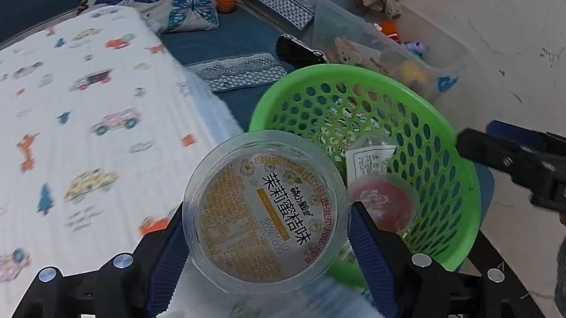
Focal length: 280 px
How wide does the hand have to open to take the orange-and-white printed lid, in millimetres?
Best guess: 67 mm.
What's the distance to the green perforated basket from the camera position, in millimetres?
Estimated at 312 mm.
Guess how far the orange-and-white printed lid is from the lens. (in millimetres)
106 mm or so.
